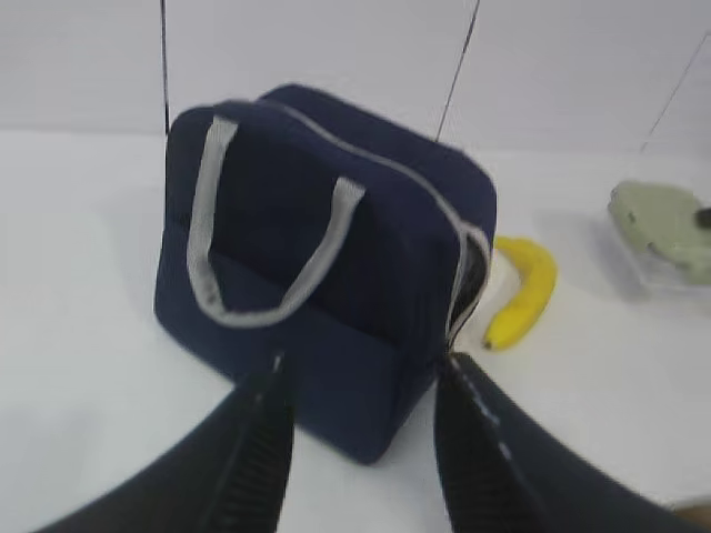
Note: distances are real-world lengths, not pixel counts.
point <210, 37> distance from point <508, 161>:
460 millimetres
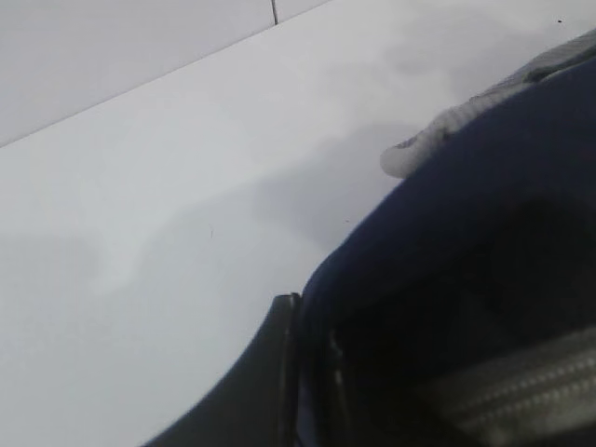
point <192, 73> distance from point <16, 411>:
321 millimetres
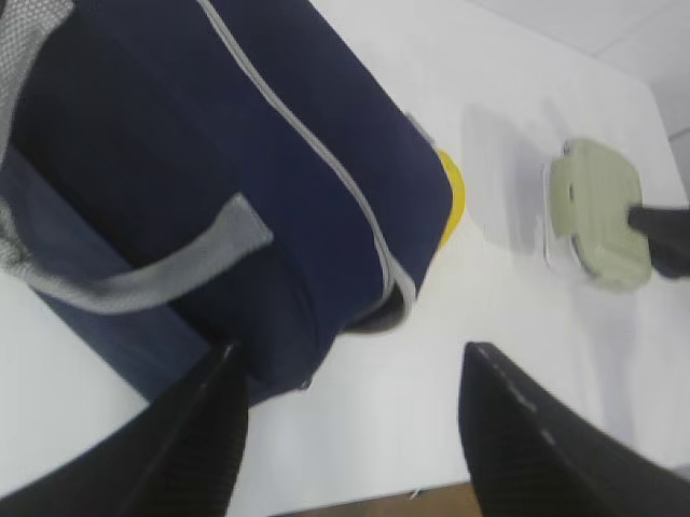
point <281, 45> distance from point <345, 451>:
280 millimetres
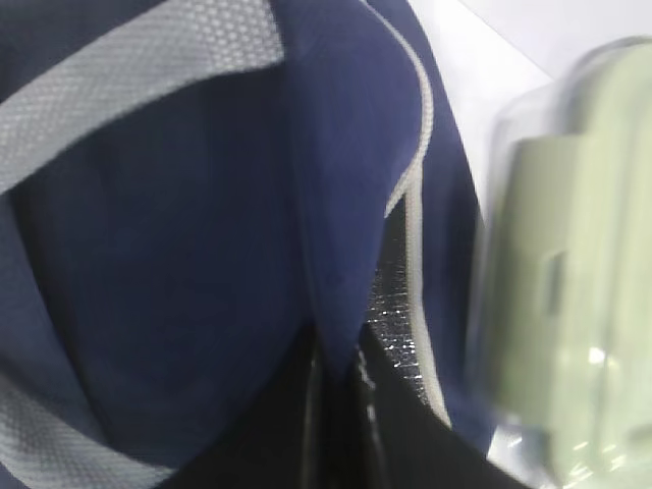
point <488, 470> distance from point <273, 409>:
36 millimetres
